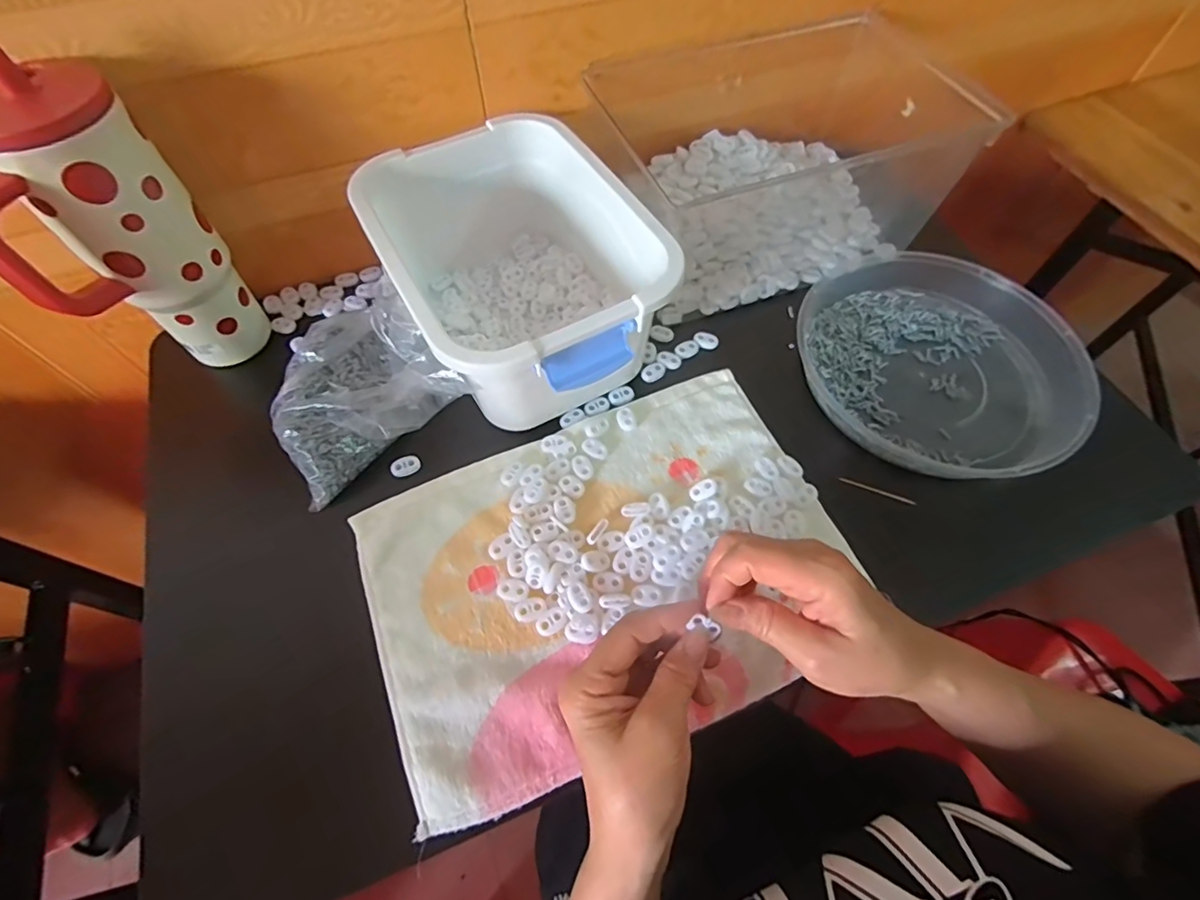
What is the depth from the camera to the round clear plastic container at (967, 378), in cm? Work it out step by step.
Edge pixels: (801, 366), (1094, 366)
Real span across the line of sight ≈ 25.1 cm
Span in the image = 1094 − 801 = 293 px
Focal length ≈ 540 px
Distance from the camera = focal length × real span / span in the image = 540 × 25.1 / 293 = 46.3 cm
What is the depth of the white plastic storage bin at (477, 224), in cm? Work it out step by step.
Edge pixels: (462, 133), (610, 390)
Real span across the line of sight ≈ 24.8 cm
Span in the image = √((610 − 462)² + (390 − 133)²) = 297 px
Distance from the camera = focal length × real span / span in the image = 540 × 24.8 / 297 = 45.1 cm
